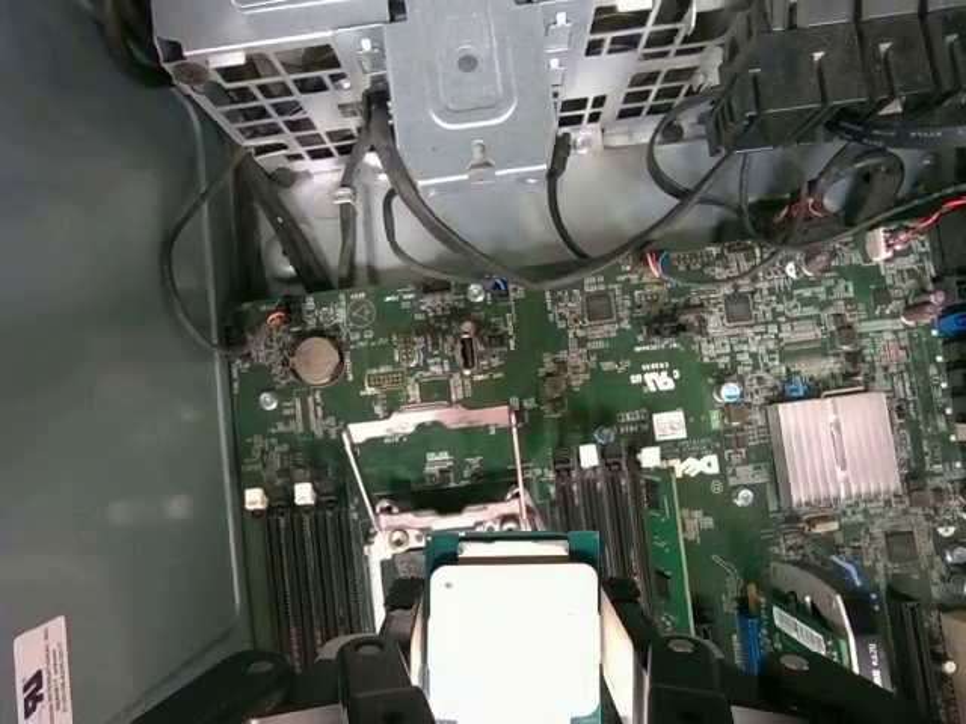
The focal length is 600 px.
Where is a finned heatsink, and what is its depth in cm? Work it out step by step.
Position in the image: (833, 444)
Endpoints: (775, 458), (895, 440)
Apparent size = √((895 - 775)² + (458 - 440)²) = 121 px
Real size ≈ 4.6 cm
Distance = focal length × real size / apparent size = 600 × 4.6 / 121 = 22.8 cm
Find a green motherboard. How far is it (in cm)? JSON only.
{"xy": [645, 388], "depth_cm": 25.3}
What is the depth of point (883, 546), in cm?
24.4
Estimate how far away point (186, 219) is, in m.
0.23
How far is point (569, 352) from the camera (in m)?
0.26
